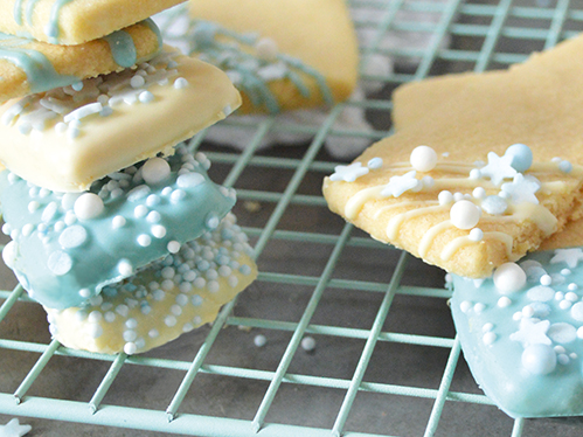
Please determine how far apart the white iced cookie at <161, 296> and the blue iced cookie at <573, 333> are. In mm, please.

73 mm.

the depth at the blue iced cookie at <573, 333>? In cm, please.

27.5 cm.

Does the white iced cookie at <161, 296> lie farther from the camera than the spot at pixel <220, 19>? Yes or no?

No.

